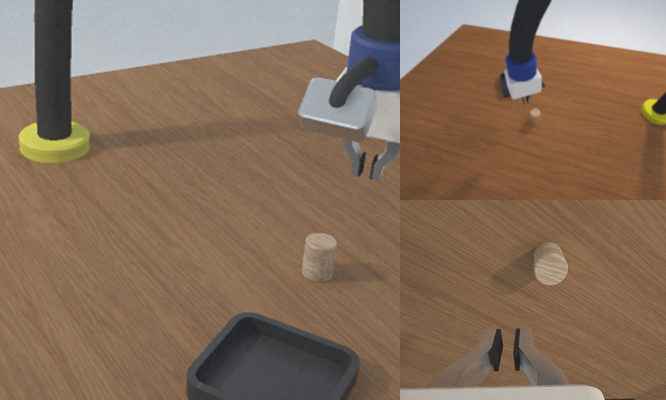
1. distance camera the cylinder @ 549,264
17.0 centimeters
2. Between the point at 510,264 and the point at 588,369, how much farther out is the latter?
9.6 centimeters
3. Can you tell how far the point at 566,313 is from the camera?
24.7 centimeters
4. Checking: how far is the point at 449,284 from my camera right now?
22.4 centimeters
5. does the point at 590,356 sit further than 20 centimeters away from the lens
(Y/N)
Y
